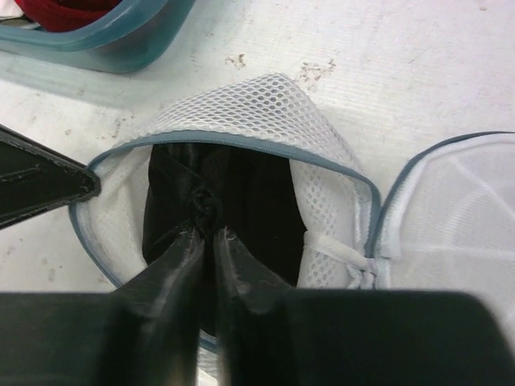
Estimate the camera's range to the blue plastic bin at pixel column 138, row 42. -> Somewhere near 31.1 centimetres.
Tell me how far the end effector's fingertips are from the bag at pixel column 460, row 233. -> Approximately 17.0 centimetres.
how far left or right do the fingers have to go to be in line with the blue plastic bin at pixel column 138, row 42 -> Approximately 6.5 centimetres left.
